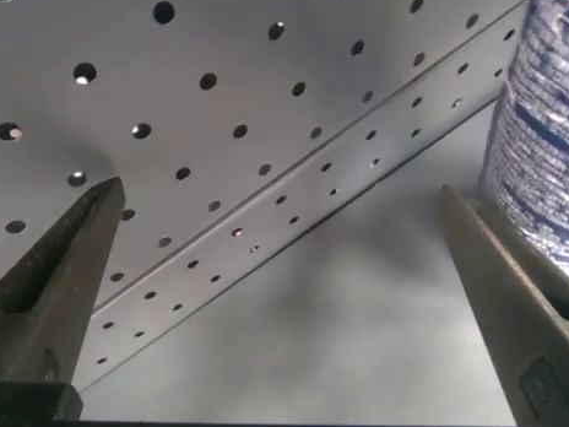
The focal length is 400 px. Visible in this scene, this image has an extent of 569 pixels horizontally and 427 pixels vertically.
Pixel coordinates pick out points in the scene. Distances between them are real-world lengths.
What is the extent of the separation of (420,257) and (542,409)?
0.371 ft

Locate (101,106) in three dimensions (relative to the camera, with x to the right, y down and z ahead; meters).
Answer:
(-0.047, -0.027, 0.098)

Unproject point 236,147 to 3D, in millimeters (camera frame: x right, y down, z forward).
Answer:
(-17, -22, 137)

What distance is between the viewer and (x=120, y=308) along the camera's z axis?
16.9 cm

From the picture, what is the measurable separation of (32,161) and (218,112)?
0.054 m

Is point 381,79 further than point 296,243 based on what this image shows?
No

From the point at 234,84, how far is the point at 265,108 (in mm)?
17

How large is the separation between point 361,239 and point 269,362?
0.247 feet

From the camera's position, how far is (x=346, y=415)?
0.575ft

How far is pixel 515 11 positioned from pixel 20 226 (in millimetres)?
198

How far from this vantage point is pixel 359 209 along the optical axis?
21.2 cm

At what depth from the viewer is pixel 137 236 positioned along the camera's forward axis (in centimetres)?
14.1

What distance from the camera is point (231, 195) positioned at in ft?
0.507

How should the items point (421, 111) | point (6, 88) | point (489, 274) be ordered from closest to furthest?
1. point (6, 88)
2. point (489, 274)
3. point (421, 111)

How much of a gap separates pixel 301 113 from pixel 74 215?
8.2cm

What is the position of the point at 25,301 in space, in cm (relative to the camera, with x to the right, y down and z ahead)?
(-5.5, 1.9, 8.0)

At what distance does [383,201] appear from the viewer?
0.692ft

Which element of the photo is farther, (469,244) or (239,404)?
(239,404)

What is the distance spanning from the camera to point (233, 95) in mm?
120

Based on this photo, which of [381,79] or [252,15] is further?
[381,79]

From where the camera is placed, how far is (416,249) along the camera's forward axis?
19.8 centimetres

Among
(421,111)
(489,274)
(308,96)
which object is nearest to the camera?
(489,274)

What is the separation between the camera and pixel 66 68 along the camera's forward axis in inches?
3.42
